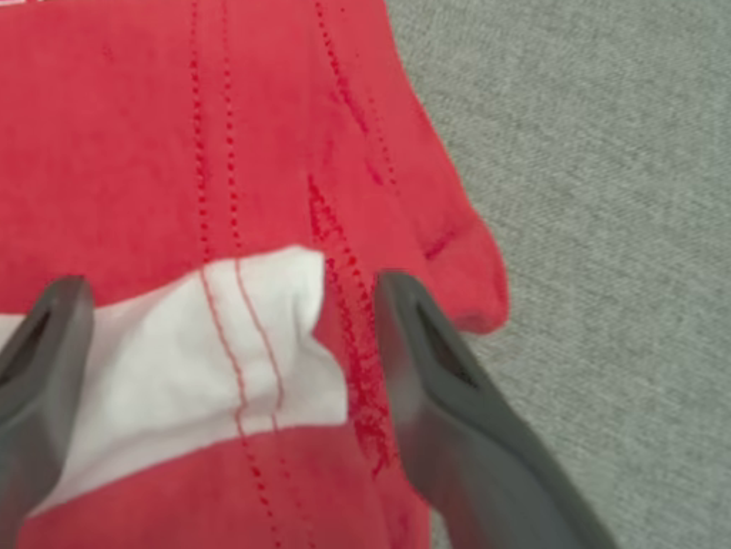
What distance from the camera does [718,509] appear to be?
5.98 inches

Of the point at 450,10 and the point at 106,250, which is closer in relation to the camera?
the point at 106,250

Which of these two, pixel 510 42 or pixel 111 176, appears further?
pixel 510 42

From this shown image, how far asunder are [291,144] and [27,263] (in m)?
0.047

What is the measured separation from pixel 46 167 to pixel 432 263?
0.232 ft

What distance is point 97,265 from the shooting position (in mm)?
104

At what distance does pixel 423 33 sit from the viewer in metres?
0.159

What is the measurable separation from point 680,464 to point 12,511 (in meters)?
0.126

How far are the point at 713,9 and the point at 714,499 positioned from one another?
0.120m

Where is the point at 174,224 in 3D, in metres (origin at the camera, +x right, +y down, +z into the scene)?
(-0.030, -0.008, 0.108)

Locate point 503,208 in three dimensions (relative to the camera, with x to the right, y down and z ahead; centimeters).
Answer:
(2.7, -1.4, 15.3)

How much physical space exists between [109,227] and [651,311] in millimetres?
112

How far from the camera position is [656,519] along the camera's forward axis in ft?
0.481

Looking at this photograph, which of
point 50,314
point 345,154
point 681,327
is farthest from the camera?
point 681,327

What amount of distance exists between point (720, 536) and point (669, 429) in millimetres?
21

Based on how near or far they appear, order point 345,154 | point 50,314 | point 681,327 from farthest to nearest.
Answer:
point 681,327 → point 345,154 → point 50,314

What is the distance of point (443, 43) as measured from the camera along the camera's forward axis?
16.1 cm

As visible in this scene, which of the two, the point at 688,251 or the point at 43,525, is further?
the point at 688,251

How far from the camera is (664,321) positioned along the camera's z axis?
159 mm

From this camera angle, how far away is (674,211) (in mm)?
169

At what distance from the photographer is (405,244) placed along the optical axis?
0.416 ft

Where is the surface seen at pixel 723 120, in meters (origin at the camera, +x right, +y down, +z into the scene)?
(0.082, -0.036, 0.183)

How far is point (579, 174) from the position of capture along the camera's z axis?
16.3 cm
